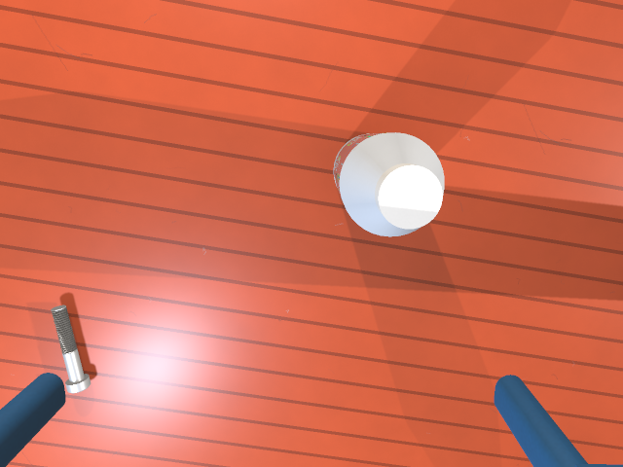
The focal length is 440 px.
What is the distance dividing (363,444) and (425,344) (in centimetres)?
11.6

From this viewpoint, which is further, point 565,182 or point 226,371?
point 226,371

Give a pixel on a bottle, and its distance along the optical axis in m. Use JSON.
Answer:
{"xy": [395, 189], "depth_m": 0.200}

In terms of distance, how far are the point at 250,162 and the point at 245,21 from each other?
10.6 cm

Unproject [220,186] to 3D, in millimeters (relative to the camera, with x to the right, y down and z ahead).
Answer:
(-75, -39, 361)

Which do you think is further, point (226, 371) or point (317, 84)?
point (226, 371)

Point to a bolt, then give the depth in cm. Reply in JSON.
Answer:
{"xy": [69, 351], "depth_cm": 38.0}

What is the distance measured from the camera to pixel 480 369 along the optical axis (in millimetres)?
394

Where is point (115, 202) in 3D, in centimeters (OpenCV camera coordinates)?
(-16.2, -2.5, 36.5)

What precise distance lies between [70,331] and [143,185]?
5.64 inches

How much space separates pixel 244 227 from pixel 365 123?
0.131 meters

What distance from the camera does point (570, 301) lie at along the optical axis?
0.379 m

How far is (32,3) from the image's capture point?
333 millimetres

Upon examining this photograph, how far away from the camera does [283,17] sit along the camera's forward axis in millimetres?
332

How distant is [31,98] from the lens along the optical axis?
348mm

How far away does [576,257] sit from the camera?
14.58 inches

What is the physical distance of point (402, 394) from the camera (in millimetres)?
401

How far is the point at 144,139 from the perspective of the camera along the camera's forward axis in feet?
1.160
